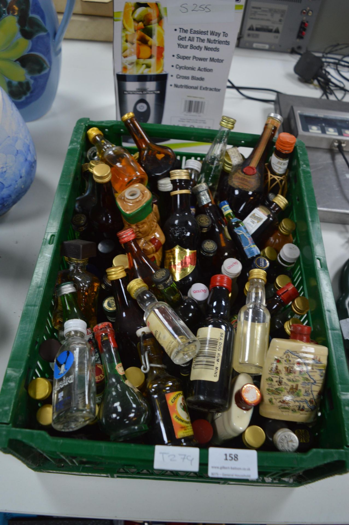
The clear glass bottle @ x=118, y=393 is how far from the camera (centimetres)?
43.3 centimetres
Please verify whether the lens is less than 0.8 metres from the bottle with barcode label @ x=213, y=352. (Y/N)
Y
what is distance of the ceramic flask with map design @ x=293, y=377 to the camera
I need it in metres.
0.433 metres
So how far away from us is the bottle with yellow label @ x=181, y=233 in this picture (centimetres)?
53.6 centimetres
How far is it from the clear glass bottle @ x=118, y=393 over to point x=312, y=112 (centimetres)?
51.1 centimetres
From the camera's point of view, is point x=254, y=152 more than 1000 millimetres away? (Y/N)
N
